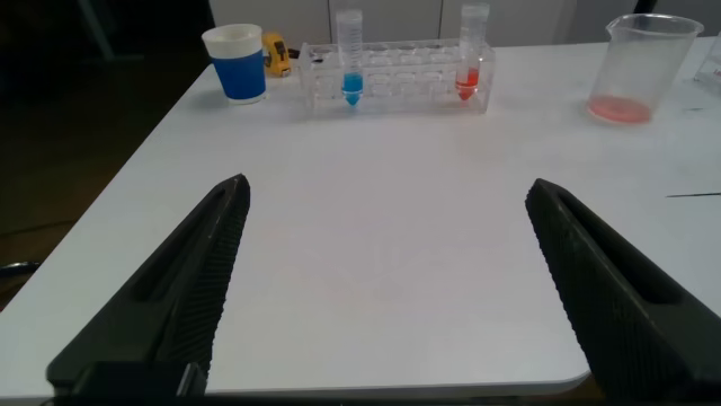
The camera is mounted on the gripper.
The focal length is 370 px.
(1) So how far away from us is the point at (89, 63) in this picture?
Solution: about 279.4 cm
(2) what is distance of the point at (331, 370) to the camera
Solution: about 22.7 cm
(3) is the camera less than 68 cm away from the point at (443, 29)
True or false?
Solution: false
